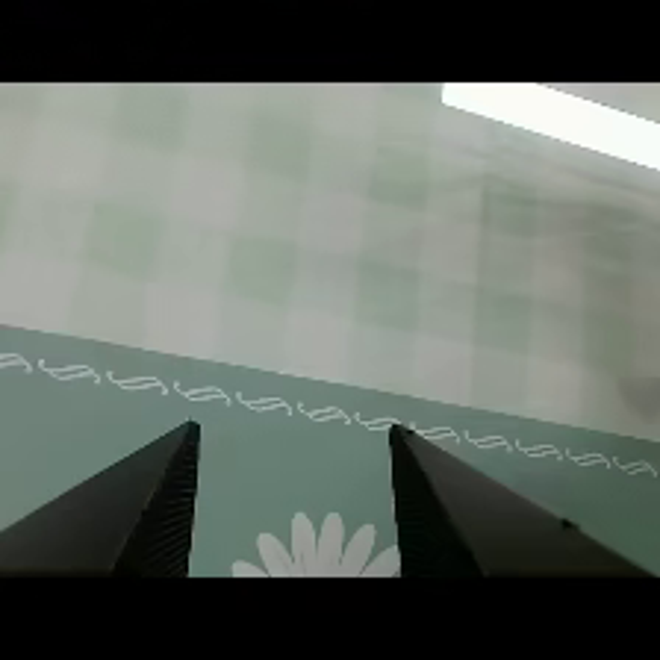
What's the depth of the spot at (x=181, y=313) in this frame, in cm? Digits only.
38.8
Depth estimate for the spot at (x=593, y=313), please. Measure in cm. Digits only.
46.5
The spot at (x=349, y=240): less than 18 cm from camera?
No
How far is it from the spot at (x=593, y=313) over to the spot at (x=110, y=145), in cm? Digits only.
32.0
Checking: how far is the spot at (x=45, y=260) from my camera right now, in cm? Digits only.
37.4
